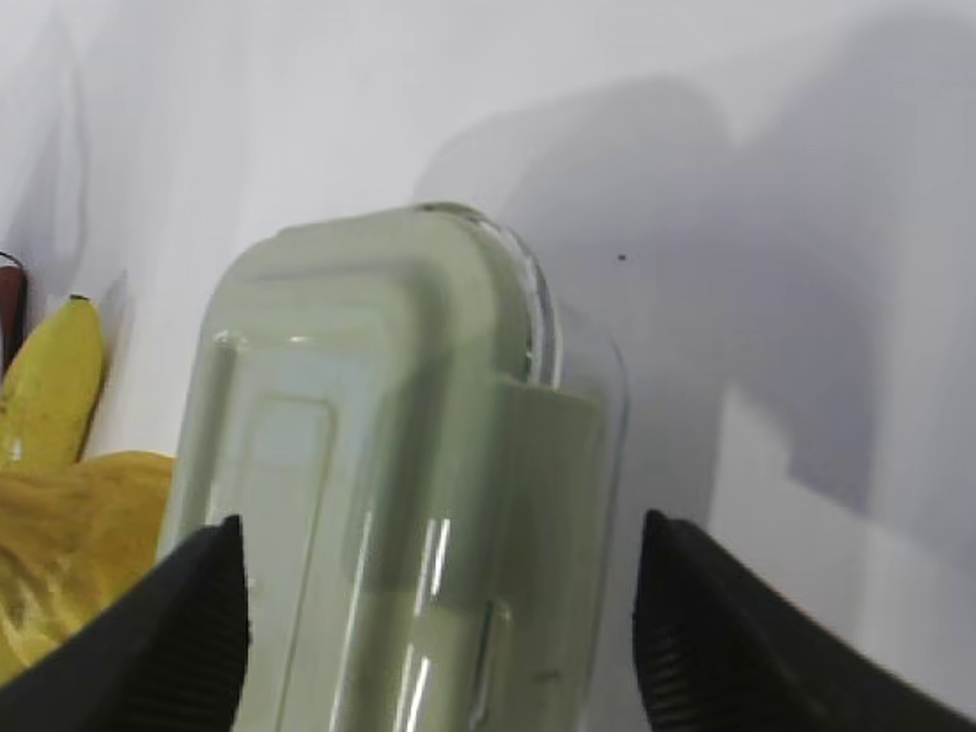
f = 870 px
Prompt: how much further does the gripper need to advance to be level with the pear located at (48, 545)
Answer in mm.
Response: 106 mm more.

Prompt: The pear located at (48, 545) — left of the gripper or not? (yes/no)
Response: yes

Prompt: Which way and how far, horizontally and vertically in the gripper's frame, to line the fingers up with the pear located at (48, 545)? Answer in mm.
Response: It's 106 mm left and 67 mm down in the gripper's frame.

